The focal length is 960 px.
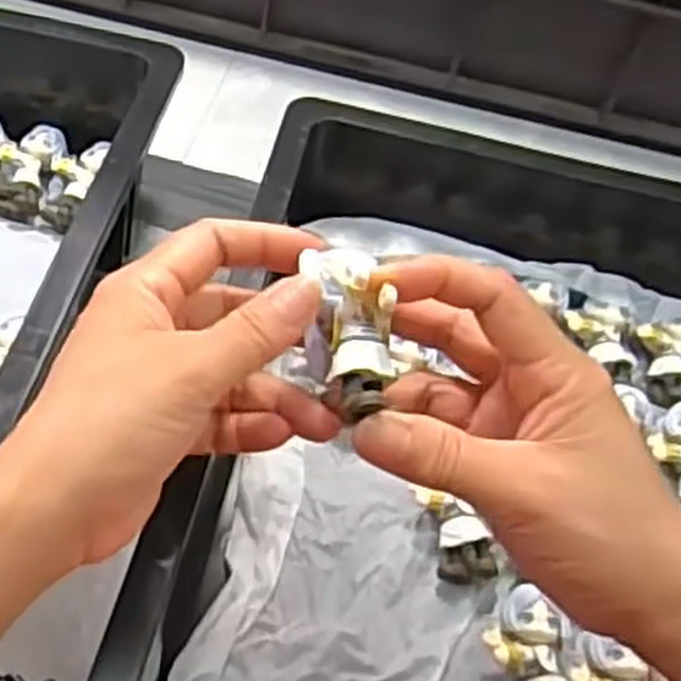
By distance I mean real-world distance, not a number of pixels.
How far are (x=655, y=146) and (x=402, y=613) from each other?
1.194ft

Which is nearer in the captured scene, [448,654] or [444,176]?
[448,654]

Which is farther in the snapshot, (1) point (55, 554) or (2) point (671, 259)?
(2) point (671, 259)

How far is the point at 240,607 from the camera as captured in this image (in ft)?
1.326

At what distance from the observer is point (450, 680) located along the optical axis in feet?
1.365

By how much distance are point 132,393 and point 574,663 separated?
0.801 ft

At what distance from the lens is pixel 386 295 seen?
309 millimetres

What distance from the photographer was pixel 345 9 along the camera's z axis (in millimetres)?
623

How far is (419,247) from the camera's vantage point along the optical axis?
1.722 ft

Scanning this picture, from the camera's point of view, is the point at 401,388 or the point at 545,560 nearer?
the point at 545,560

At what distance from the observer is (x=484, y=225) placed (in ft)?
1.827

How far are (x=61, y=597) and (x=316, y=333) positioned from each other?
0.159 meters

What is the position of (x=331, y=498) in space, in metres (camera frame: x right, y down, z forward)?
(-0.006, 0.073, 0.452)

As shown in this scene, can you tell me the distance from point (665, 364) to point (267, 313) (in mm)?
289

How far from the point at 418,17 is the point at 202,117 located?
15.1cm

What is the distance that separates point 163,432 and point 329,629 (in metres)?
0.178

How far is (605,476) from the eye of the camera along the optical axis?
305 millimetres

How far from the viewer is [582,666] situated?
41.6 cm

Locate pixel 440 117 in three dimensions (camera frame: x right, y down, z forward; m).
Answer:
(0.064, -0.149, 0.662)

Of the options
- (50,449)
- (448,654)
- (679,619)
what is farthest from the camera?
(448,654)

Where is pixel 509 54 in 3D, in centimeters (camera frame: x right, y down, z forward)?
(10.2, -17.9, 62.6)

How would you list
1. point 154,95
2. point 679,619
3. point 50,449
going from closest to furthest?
point 50,449 < point 679,619 < point 154,95

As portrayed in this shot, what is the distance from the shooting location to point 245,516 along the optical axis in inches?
17.03
